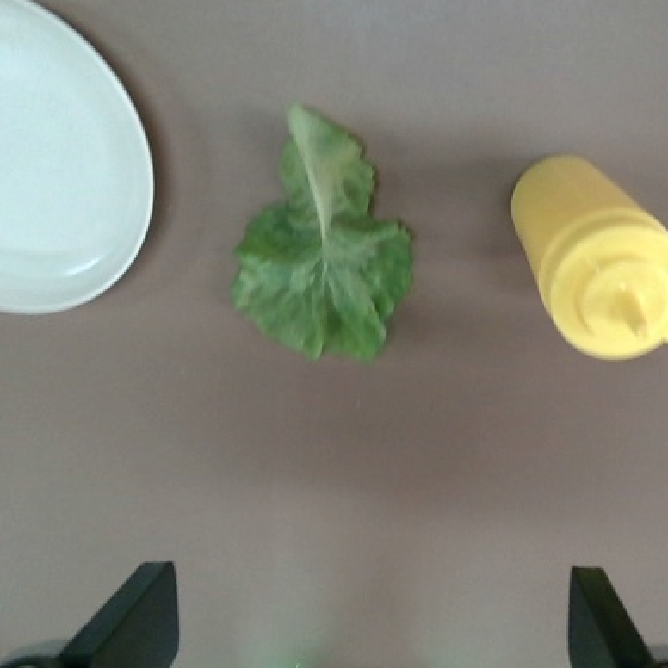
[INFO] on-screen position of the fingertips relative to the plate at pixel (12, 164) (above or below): Below
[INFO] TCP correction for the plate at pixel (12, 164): Left 25.2 centimetres, up 14.2 centimetres
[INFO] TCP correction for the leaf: Left 5.4 centimetres, up 6.6 centimetres
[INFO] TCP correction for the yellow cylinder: Right 9.1 centimetres, up 7.3 centimetres
